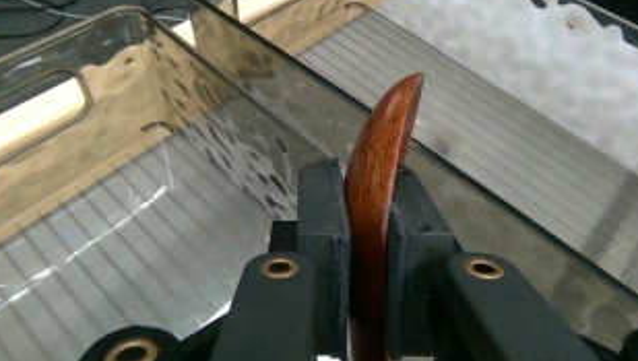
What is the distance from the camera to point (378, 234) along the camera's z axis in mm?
84

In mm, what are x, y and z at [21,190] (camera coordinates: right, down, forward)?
(-138, 5, 205)

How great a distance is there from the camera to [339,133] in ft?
0.615

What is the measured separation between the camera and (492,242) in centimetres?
16.3

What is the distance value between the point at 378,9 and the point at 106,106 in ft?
0.676

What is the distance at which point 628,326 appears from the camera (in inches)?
5.56

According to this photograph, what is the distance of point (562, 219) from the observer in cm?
24.4

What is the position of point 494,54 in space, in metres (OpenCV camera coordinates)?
(0.113, -0.081, 0.286)

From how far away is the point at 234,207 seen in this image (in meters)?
0.227

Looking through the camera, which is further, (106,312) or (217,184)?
(217,184)

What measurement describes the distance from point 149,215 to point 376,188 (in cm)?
16.3

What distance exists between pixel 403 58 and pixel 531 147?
0.101 m

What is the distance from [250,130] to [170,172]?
0.071 metres

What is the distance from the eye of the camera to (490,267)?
72 mm

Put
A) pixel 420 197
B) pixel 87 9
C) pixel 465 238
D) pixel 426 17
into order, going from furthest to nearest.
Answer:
1. pixel 87 9
2. pixel 426 17
3. pixel 465 238
4. pixel 420 197

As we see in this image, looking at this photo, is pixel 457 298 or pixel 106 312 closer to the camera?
pixel 457 298

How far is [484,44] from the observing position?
0.942 feet

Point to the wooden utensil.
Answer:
(389,124)
